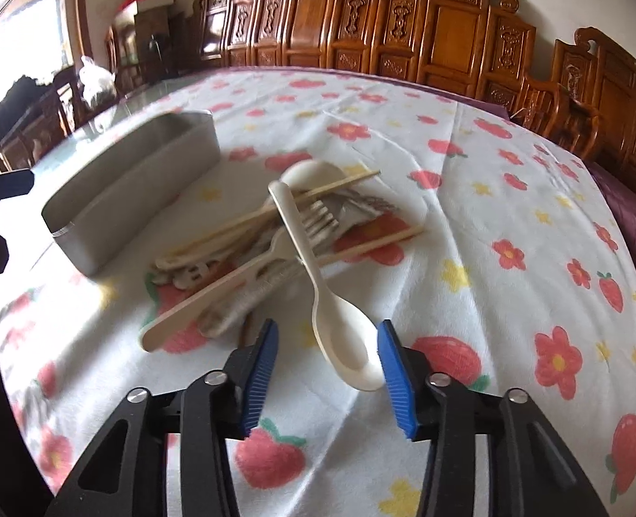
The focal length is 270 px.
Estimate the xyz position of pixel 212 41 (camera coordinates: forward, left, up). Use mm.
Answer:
(1233, 696, 1396)

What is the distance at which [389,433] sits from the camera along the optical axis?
0.113 meters

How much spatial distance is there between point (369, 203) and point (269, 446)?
0.172 meters

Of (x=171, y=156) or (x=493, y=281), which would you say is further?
(x=171, y=156)

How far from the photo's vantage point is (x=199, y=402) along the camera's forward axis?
0.066 metres

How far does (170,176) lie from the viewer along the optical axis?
0.733 ft

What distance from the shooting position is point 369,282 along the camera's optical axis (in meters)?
0.172

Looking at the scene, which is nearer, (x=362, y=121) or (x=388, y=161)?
(x=388, y=161)

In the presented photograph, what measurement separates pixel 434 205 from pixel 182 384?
0.774ft

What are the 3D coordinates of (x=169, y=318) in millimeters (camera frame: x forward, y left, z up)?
(132, 82, -33)

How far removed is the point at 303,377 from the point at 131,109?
813mm

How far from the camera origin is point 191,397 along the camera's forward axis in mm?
68

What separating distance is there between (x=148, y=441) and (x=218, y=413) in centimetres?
2.4

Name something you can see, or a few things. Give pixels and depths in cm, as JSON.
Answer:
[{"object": "white spoon", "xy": [346, 346], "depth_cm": 14.2}]

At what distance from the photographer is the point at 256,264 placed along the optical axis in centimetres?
17.1

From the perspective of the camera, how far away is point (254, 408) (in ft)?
0.250

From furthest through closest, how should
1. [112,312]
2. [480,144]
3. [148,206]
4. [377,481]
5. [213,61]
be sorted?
[213,61] > [480,144] > [148,206] > [112,312] > [377,481]

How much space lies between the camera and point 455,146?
30.4cm
